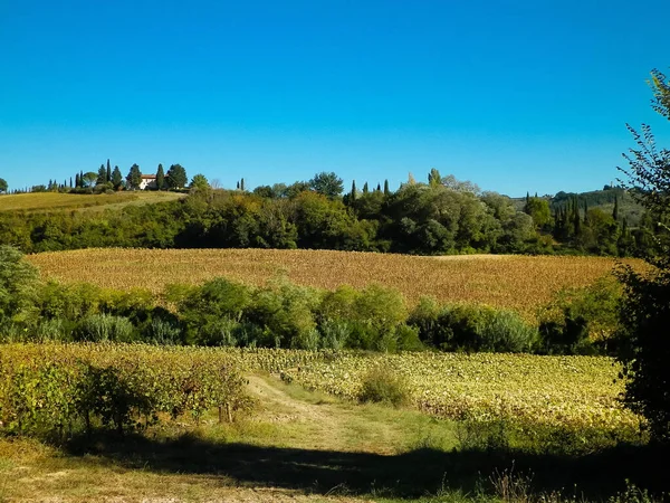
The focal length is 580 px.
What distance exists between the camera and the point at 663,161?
29.5ft

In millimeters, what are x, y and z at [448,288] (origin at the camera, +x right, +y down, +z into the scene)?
(9725, 3210, 50062)

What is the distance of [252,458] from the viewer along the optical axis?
11.5 m

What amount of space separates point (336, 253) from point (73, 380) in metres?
61.8

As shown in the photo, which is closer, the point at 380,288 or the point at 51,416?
the point at 51,416

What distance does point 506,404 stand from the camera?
57.2ft

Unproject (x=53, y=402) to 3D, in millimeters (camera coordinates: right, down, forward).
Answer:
(-5463, 2932, 11305)

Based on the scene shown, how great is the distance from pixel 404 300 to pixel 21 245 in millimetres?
58379

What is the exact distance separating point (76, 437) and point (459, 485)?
7.59m

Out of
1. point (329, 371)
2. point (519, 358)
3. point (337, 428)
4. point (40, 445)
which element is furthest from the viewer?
point (519, 358)

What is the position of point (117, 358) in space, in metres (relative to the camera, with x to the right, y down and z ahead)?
(-4.82, 2.36, 12.94)

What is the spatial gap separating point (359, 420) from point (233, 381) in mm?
3570

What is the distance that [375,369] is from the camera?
18844mm

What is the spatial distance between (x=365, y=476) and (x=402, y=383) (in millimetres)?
8203

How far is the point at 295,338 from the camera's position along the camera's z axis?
102 feet

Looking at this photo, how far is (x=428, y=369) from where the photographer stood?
25.3 metres

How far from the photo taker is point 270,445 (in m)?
12.8

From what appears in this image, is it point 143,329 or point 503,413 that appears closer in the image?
point 503,413

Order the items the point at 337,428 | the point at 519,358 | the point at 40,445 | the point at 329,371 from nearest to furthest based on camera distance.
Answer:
the point at 40,445 < the point at 337,428 < the point at 329,371 < the point at 519,358

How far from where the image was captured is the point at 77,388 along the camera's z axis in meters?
11.8

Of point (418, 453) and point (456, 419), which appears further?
point (456, 419)

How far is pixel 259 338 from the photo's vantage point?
31156mm

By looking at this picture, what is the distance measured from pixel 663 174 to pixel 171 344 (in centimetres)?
2532
